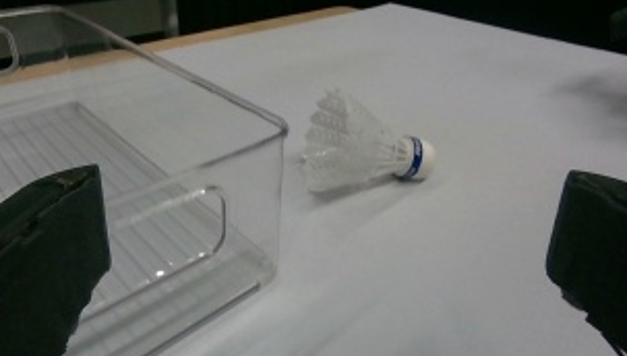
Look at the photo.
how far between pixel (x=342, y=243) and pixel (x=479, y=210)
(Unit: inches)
3.6

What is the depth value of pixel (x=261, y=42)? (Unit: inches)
20.1

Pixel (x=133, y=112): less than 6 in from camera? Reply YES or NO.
NO.

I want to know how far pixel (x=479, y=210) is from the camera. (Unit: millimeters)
274

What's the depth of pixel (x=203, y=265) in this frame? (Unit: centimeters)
17.0

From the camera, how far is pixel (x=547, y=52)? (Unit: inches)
21.9

